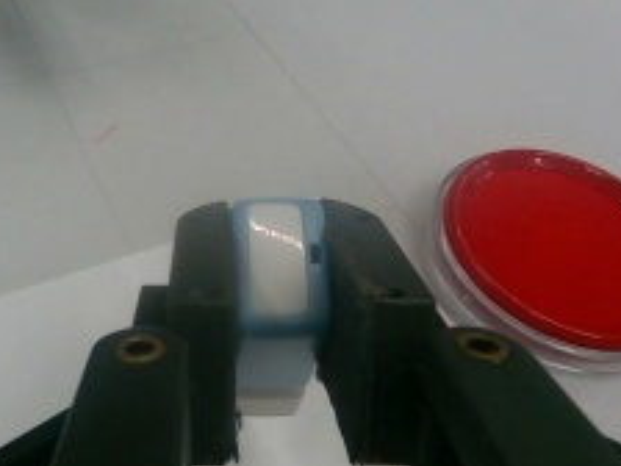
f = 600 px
- Estimate depth: the spot at pixel (1, 59).
A. 227 mm
B. 61 mm
C. 440 mm
D. 117 mm
- A
- Along the viewing direction, how far away is the blue-and-white stamp near (275, 267)?
A. 86 mm
B. 185 mm
- A
- depth check: the spot at pixel (292, 54) vs the spot at pixel (519, 320), which is farther
A. the spot at pixel (292, 54)
B. the spot at pixel (519, 320)
- A
- Of the spot at pixel (619, 223) and the spot at pixel (494, 26), which sits deeper in the scene?
A. the spot at pixel (494, 26)
B. the spot at pixel (619, 223)
- A
- camera to the spot at pixel (267, 73) distance pls
A. 133 mm
B. 250 mm
- B
- need distance the blue-and-white stamp near (275, 267) to the spot at pixel (619, 223)
A. 164 mm
B. 64 mm
C. 40 mm
D. 102 mm
- A
- Please compute the straight-line distance between the spot at pixel (494, 26) and the spot at pixel (1, 59).
A. 39 mm
B. 227 mm
C. 126 mm
D. 70 mm
- B
